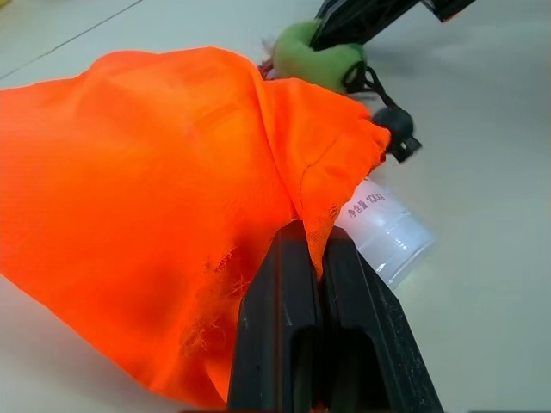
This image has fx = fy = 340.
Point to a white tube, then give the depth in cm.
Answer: (383, 228), 10.4 centimetres
